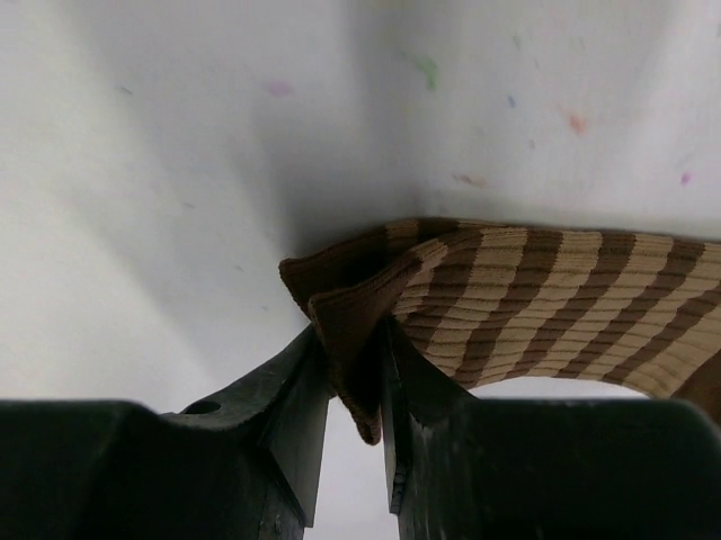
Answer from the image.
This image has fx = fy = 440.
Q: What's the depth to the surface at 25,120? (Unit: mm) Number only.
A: 87
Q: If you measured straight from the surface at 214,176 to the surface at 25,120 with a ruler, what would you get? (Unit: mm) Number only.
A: 37
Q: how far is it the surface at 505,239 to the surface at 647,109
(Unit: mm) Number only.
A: 44
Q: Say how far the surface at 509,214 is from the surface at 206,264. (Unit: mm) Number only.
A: 85
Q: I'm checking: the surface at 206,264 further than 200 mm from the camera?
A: no
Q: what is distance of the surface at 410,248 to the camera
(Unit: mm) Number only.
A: 118
